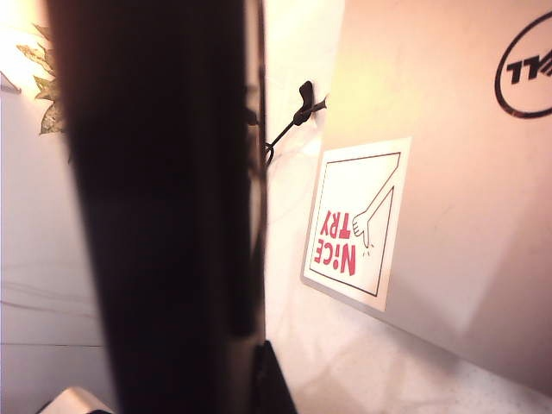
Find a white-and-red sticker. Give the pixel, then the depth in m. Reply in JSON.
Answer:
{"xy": [359, 224], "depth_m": 0.228}

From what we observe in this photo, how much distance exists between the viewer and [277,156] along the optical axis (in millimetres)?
422

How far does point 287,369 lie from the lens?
32.5 cm

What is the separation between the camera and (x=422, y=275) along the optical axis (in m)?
0.18

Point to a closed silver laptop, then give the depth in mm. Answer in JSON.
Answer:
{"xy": [449, 215], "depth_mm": 169}

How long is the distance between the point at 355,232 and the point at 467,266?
0.08 metres

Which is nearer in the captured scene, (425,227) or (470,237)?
(470,237)

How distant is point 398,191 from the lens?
0.20 m

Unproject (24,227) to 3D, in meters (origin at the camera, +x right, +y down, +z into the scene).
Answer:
(-0.536, 0.045, 0.824)

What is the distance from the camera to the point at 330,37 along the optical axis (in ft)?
1.15

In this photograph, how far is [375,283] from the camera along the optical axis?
207mm

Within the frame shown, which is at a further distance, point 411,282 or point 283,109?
point 283,109

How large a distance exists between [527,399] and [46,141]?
3.290 ft

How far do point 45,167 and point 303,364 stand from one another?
2.692ft

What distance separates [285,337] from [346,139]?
18.0 cm

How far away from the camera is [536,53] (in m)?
0.14

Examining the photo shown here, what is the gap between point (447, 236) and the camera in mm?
169

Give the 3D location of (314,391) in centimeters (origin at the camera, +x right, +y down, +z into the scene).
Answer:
(2.4, 13.3, 28.2)

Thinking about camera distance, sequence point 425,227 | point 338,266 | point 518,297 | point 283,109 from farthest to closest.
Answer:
point 283,109
point 338,266
point 425,227
point 518,297

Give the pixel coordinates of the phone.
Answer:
[155,215]

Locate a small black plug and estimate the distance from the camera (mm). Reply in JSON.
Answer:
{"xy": [304, 97], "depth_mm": 366}
